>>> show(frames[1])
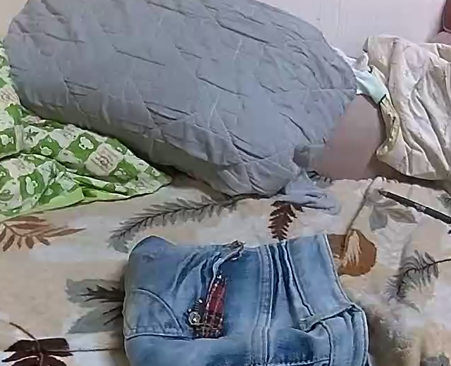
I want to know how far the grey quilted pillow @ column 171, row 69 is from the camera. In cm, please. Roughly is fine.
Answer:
66 centimeters
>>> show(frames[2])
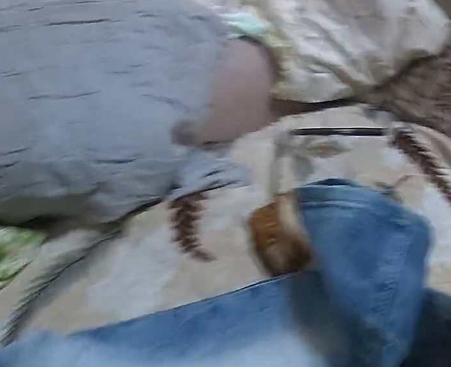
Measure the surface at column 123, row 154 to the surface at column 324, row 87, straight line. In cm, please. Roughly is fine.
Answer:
41 centimeters
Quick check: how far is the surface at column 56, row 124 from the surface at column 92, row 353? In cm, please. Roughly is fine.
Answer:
27 centimeters
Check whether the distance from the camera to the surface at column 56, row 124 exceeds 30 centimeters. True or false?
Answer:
True
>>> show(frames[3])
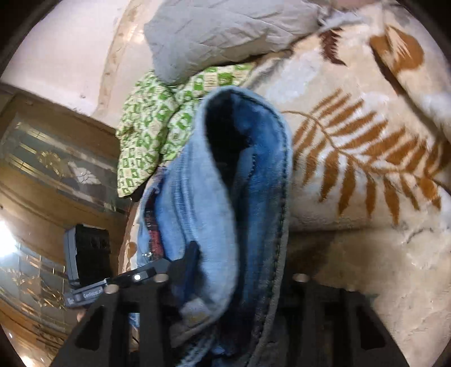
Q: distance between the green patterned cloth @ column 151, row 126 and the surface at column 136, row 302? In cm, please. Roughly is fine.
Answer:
46 centimeters
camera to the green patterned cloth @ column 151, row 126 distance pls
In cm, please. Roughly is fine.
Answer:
42 centimeters
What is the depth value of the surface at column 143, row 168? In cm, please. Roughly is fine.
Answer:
53 centimeters
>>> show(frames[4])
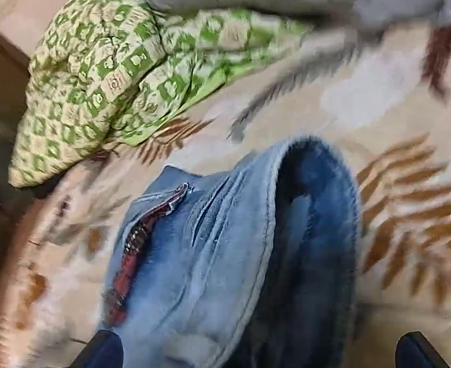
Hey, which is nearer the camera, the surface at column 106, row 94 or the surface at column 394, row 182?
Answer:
The surface at column 394, row 182
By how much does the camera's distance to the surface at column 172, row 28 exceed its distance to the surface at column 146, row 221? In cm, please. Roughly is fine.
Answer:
29 centimeters
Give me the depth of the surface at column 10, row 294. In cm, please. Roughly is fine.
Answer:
56 centimeters
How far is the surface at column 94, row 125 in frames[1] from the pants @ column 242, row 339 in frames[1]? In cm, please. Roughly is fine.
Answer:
46 centimeters
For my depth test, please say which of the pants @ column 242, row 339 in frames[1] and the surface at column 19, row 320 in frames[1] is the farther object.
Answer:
The surface at column 19, row 320 in frames[1]
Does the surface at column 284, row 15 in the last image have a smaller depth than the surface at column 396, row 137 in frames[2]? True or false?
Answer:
True
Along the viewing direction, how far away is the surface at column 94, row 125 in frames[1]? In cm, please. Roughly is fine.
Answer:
65 centimeters
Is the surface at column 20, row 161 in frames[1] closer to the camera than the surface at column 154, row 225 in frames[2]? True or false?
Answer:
False
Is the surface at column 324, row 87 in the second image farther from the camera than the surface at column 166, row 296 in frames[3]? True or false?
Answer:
True
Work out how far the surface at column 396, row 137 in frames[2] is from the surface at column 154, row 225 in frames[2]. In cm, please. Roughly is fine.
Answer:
40 centimeters
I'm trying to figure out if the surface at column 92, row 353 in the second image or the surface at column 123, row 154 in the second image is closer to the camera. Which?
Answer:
The surface at column 92, row 353 in the second image
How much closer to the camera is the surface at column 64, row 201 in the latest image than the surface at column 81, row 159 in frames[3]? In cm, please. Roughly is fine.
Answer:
23 centimeters
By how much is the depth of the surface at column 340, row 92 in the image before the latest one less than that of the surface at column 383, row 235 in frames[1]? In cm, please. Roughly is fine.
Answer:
53 centimeters
